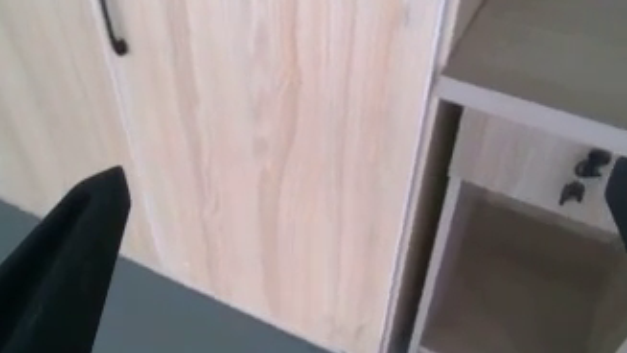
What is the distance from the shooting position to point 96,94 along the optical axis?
913 mm

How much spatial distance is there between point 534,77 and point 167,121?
48.7 cm

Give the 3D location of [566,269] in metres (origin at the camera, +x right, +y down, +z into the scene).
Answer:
(0.466, 0.174, 1.158)

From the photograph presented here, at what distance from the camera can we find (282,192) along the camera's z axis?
2.870ft

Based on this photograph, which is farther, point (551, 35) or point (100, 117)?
point (100, 117)

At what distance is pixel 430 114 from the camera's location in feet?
2.253

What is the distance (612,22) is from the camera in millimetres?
723

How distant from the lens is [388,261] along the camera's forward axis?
0.876m

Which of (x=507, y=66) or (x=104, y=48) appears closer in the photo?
(x=507, y=66)

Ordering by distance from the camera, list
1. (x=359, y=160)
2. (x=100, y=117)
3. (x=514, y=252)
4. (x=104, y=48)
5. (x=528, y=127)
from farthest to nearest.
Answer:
(x=514, y=252) > (x=100, y=117) > (x=104, y=48) > (x=359, y=160) > (x=528, y=127)

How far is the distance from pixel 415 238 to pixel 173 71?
0.386 meters

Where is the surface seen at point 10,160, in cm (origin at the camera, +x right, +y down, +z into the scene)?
(-56.7, -2.9, 116.8)

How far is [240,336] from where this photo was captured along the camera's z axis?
3.842ft

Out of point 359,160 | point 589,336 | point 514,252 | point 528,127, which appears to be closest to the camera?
point 528,127

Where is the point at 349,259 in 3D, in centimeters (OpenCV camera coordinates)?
(5.2, 12.3, 91.0)

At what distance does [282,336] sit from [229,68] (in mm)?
599

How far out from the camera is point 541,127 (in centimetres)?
63.3

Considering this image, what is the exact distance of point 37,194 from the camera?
1205mm

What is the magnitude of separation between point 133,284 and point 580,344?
0.833 m

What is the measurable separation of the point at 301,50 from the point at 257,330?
2.137ft

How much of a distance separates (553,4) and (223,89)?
1.328 feet

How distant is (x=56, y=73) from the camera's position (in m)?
0.926
